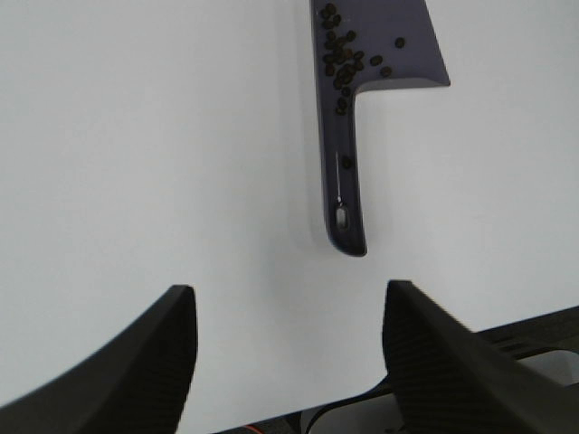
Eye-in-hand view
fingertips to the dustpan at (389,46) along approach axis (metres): 0.305
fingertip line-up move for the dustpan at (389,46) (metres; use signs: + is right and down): +0.092, -0.057
